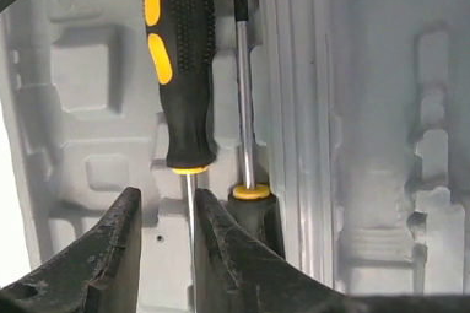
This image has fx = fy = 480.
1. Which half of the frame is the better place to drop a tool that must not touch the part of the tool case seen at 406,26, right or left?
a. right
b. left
b. left
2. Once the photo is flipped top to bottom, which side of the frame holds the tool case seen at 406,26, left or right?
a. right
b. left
a. right
